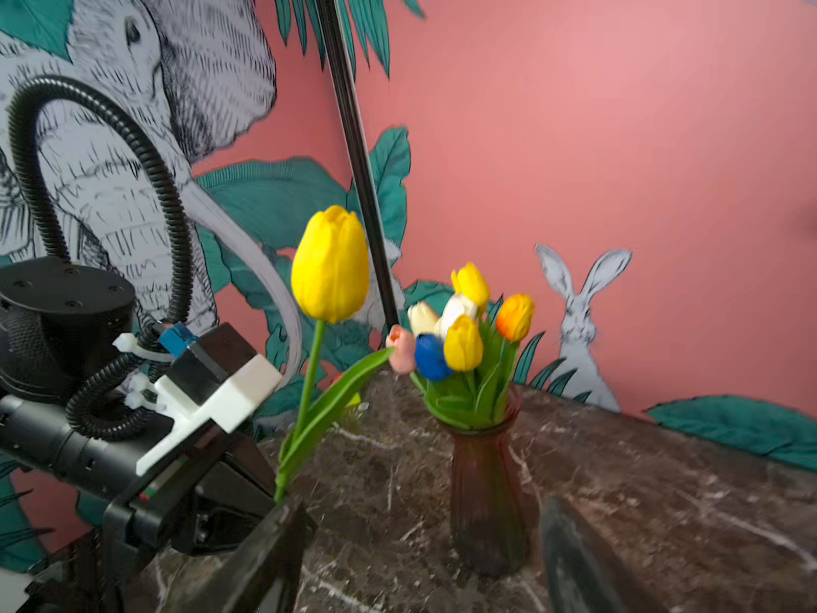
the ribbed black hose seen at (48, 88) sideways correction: 17 cm to the left
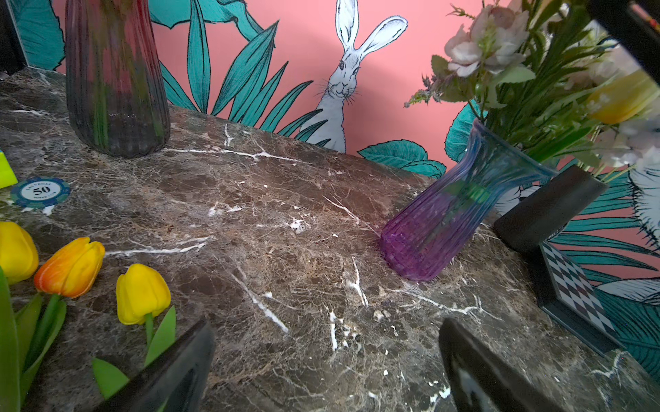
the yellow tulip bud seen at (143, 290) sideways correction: 15 cm to the left
